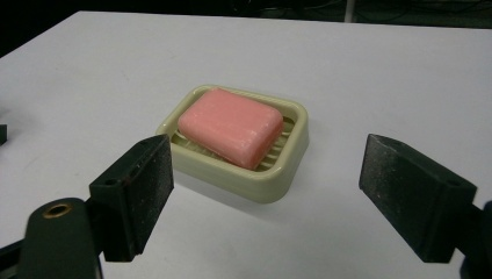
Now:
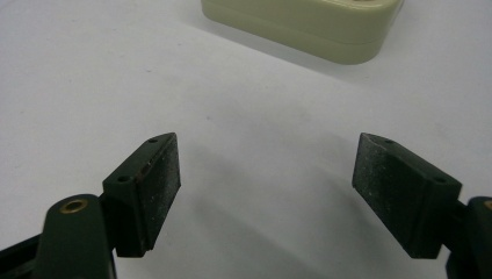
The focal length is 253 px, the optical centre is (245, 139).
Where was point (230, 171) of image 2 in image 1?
out of view
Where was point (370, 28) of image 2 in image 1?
[269, 187]
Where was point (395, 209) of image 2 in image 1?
on the gripper
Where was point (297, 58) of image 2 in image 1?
[230, 200]
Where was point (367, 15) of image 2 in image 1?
[263, 182]
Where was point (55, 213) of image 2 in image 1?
on the gripper
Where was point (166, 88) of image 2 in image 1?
hidden
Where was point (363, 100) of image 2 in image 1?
[274, 235]
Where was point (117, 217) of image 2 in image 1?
on the gripper
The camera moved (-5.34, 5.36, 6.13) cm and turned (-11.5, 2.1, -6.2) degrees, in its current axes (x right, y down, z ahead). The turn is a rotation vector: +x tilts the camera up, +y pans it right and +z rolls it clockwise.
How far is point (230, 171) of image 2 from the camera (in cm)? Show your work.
In image 1: out of view, so can't triangulate
Depth by eye ≈ 11.8 cm
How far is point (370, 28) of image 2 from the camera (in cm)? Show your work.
In image 1: (269, 187)
Lens distortion: small
Corrected for the turn = (269, 187) rotated by (11.5, -2.1, 6.2) degrees = (257, 137)
Shift in x = 257 - 370 = -113 px
Pixels from centre = 257 - 245 = 12 px
Depth = (focal length · move right - pixels from centre · move ahead) / shift = (253 · (-5.34) - 12 · 6.13) / (-113) = (-1351.02 - 73.56) / (-113) = -1424.58 / (-113) = 12.6 cm
